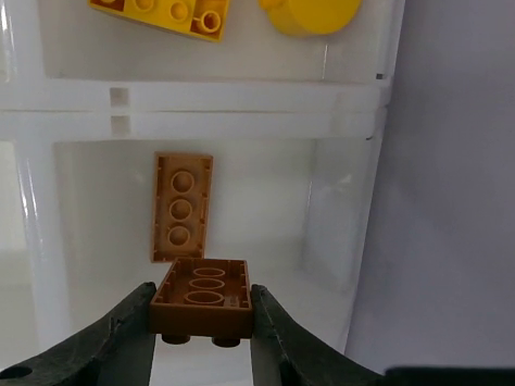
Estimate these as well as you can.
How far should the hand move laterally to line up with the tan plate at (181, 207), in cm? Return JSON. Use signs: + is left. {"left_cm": 1.6}
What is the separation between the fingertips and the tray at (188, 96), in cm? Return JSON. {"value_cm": 7.4}
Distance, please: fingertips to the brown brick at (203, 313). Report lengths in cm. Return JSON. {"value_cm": 2.1}
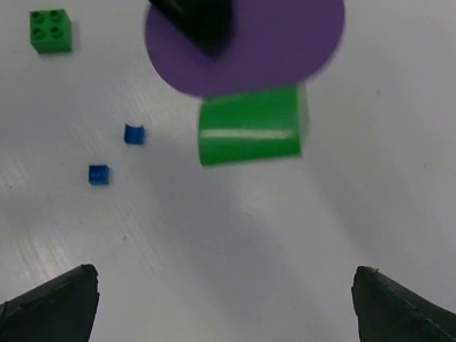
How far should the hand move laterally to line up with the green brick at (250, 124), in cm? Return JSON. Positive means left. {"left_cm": -0.8}
